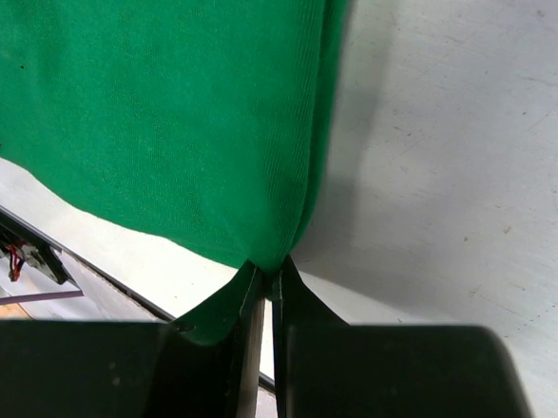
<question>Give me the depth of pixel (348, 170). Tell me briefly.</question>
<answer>It's roughly 105 mm from the lens.</answer>
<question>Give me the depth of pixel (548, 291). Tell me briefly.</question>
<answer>It's roughly 93 mm from the lens.</answer>
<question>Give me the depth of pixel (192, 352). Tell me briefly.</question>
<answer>It's roughly 39 mm from the lens.</answer>
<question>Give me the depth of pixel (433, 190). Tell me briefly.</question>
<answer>It's roughly 94 mm from the lens.</answer>
